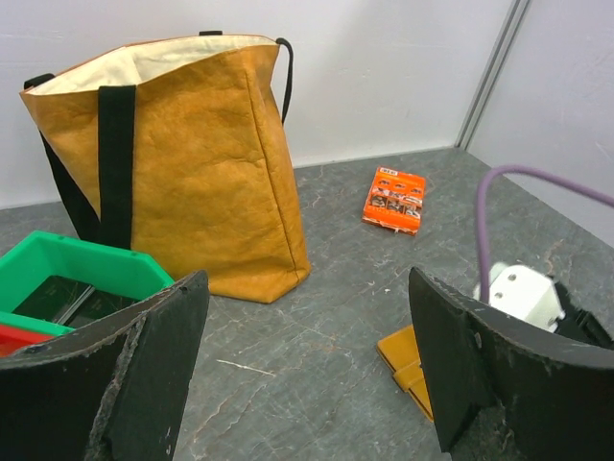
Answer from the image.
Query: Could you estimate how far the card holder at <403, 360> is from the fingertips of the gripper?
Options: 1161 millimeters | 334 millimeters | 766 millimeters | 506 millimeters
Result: 334 millimeters
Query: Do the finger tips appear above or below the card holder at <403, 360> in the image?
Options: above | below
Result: above
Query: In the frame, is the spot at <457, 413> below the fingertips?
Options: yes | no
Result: yes
